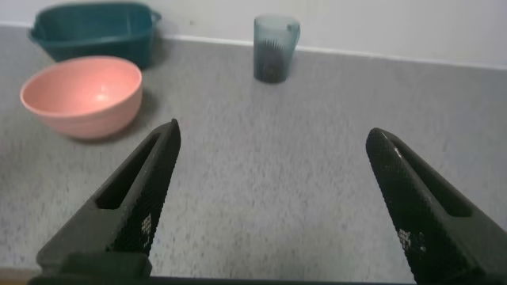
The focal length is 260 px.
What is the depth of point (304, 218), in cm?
30.3
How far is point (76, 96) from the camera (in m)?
0.399
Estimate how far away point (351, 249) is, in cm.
27.9
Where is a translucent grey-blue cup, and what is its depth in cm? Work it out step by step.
Pixel: (282, 35)
Opposite edges: (254, 48), (294, 48)
Apparent size = 294 − 254 = 40 px
Actual size ≈ 7.4 cm
Distance = focal length × actual size ÷ apparent size = 260 × 7.4 ÷ 40 = 48.1 cm
